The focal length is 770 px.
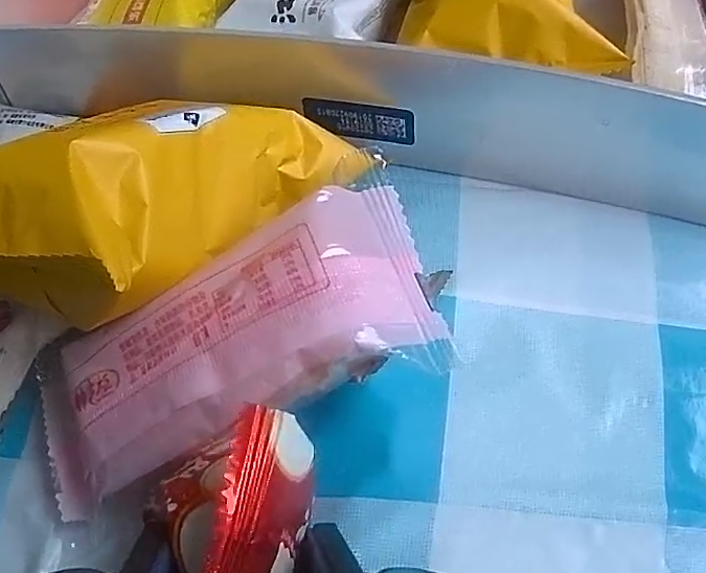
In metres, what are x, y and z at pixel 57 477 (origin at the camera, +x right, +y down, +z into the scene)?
(-0.073, 0.047, 0.180)

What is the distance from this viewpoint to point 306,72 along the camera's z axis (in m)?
0.208

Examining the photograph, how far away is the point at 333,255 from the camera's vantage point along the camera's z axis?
0.161 metres

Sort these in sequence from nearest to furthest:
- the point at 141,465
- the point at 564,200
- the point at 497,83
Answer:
the point at 141,465, the point at 497,83, the point at 564,200

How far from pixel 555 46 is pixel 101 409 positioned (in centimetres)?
15.8

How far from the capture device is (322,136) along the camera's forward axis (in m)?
0.204

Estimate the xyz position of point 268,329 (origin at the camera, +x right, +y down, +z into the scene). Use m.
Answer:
(-0.017, 0.009, 0.157)

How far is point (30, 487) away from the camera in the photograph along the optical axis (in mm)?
182

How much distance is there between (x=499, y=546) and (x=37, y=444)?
12.0 centimetres

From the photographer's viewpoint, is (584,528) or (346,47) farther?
(346,47)

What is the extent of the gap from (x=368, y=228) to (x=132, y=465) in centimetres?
7.4

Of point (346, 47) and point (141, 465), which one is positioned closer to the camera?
point (141, 465)

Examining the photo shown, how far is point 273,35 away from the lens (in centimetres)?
20.1

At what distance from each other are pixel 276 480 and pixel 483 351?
0.292 feet

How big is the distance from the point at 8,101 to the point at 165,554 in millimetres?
191

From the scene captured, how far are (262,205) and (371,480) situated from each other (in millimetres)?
71

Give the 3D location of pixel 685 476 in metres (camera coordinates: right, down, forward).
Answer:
(0.083, 0.044, 0.175)

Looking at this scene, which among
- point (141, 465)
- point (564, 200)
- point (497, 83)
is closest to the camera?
point (141, 465)

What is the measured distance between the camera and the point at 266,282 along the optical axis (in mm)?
161

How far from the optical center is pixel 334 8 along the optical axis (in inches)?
9.16

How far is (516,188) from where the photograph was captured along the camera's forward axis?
224 millimetres

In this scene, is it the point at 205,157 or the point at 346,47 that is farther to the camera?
the point at 346,47

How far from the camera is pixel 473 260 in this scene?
21.1 cm
